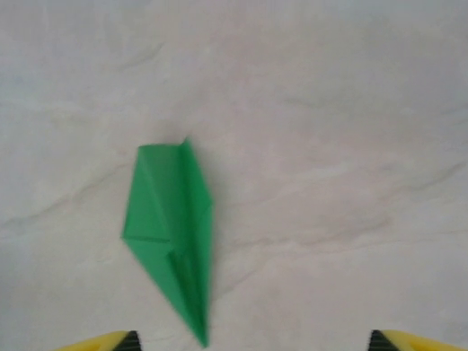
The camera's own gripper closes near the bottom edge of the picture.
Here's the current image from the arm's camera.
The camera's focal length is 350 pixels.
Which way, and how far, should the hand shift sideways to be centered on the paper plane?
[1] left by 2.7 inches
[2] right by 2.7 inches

[1]

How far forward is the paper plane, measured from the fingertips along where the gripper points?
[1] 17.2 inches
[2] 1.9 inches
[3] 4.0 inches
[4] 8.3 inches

[4]

